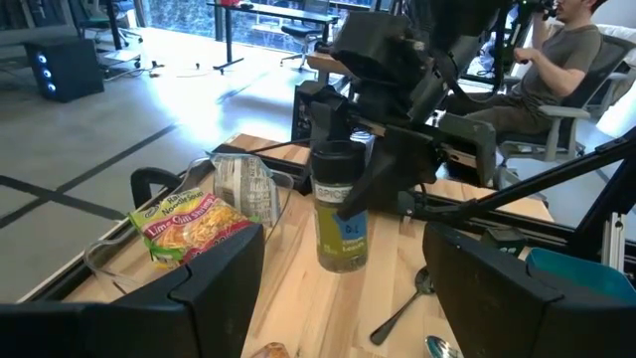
Q: When a scanner sweeps this picture from top to bottom, does it reach the bottle at x=336, y=154 later than the yellow ramen packet at x=193, y=220?
A: No
Q: If the yellow ramen packet at x=193, y=220 and the bottle at x=336, y=154 exchange spots in this image, where does the yellow ramen packet at x=193, y=220 sit relative to the bottle at x=336, y=154, right or left?
A: Right
Q: To bring the bottle at x=336, y=154 toward the yellow ramen packet at x=193, y=220, should the gripper drag it leftward in the image?
A: Yes
Q: If a loop walks image rows from top to bottom, which of the bottle at x=336, y=154 or the yellow ramen packet at x=193, y=220 does it hit first?
A: The bottle
